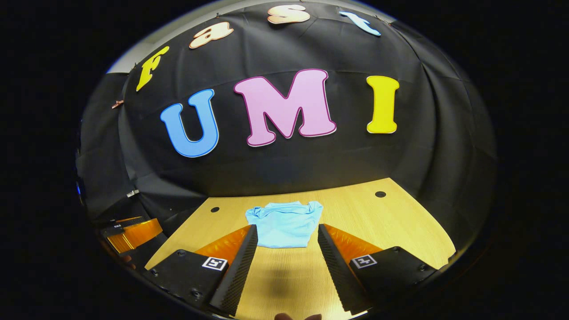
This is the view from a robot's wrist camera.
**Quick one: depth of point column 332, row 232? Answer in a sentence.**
The camera sees point column 332, row 232 at a depth of 12.0 cm.

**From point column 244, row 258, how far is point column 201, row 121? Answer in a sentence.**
Measured point to point, point column 244, row 258 and point column 201, row 121 are 58.9 cm apart.

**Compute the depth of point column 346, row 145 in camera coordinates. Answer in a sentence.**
The estimated depth of point column 346, row 145 from the camera is 57.7 cm.

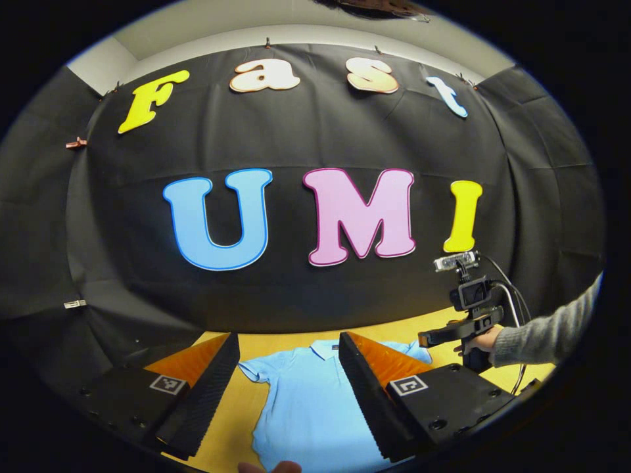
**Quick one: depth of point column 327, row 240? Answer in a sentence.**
The camera sees point column 327, row 240 at a depth of 60.8 cm.

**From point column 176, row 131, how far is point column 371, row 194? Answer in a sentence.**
Measured point to point, point column 176, row 131 and point column 371, row 194 are 67.2 cm apart.

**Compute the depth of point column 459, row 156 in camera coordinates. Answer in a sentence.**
The estimated depth of point column 459, row 156 from the camera is 61.5 cm.

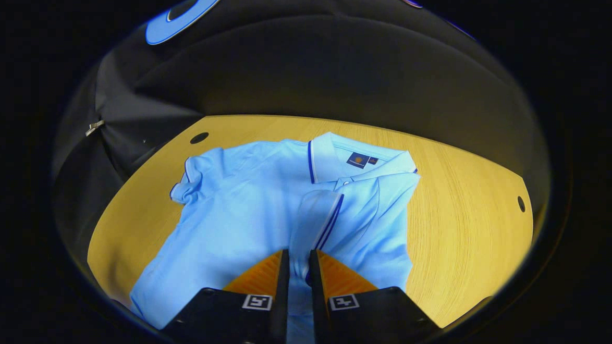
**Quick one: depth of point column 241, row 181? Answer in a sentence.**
The camera sees point column 241, row 181 at a depth of 22.3 cm.

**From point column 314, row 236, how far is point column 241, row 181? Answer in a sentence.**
Measured point to point, point column 314, row 236 and point column 241, row 181 are 13.5 cm apart.

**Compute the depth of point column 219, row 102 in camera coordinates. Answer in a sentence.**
The estimated depth of point column 219, row 102 from the camera is 36.8 cm.

